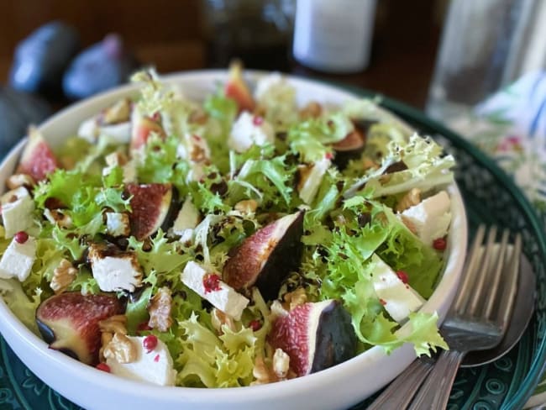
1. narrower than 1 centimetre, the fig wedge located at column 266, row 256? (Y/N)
N
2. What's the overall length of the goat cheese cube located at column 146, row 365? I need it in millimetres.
Roughly 29 millimetres at its longest.
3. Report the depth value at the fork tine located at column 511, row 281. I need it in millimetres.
Approximately 507 millimetres.
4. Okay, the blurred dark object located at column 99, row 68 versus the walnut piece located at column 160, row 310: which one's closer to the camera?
It looks like the walnut piece is nearer.
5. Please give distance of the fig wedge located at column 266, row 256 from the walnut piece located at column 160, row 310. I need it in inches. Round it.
About 2 inches, straight-line.
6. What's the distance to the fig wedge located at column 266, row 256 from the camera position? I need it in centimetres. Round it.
46 centimetres.
